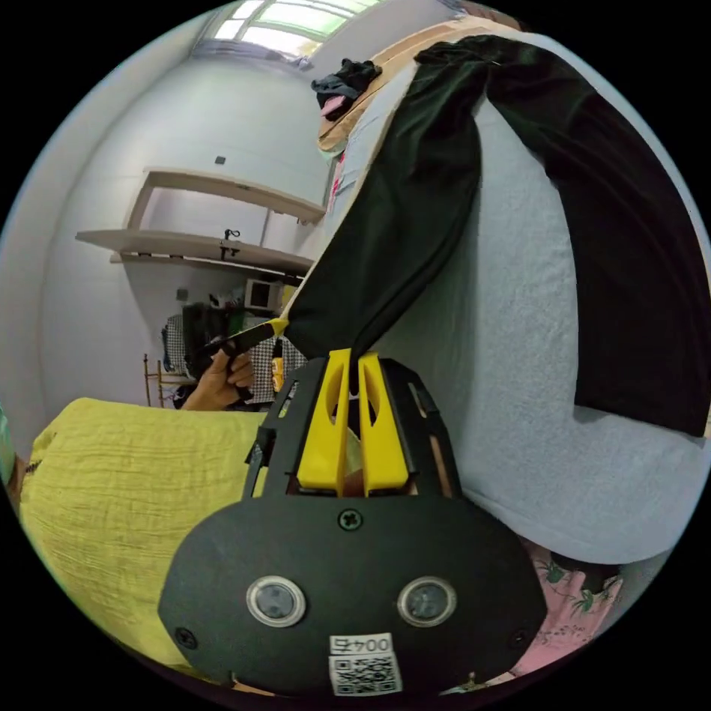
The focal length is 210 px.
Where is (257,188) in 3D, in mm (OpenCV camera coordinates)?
(-812, -1388, 1287)

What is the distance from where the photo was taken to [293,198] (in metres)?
1.469

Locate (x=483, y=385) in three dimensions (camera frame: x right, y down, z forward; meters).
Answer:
(0.126, 0.029, 0.180)

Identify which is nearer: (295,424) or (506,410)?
(295,424)

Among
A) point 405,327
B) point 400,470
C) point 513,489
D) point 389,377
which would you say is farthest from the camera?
point 405,327

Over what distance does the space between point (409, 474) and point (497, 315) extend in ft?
0.593

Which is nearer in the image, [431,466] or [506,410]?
[431,466]

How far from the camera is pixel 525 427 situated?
0.143 metres

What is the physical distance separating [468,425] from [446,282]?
0.519 feet

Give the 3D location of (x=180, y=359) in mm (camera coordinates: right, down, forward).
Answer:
(-1116, 22, 1047)

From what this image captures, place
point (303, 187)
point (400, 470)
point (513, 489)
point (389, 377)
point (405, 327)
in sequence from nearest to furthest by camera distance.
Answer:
point (400, 470), point (389, 377), point (513, 489), point (405, 327), point (303, 187)

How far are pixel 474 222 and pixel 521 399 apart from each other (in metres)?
0.192

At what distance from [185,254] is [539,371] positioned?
1.683 meters

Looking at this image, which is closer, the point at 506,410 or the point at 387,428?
the point at 387,428

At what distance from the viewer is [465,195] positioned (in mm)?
173

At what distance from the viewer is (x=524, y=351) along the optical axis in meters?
0.150

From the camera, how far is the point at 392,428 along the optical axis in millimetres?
74

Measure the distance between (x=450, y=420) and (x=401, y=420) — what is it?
0.161m

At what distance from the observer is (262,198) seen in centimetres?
142.2

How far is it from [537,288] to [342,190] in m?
0.434

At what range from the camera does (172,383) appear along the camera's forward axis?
3.539 ft

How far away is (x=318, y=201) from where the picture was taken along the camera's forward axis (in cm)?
160.7

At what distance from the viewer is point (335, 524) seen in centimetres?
4.2
